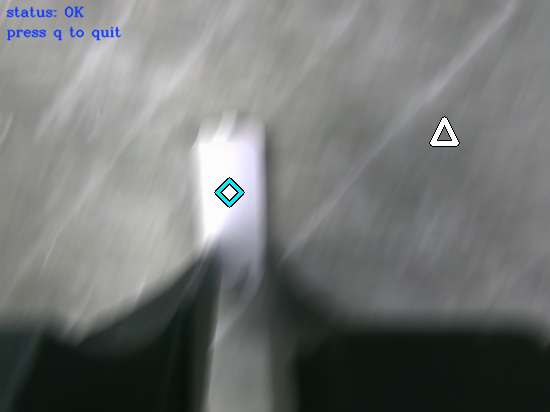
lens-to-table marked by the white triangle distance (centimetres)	13.9
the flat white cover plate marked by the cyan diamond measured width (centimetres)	2.5
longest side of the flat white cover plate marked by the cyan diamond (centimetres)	6.4
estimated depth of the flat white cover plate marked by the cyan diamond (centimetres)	14.5
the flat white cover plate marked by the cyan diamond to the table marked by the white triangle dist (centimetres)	8.3
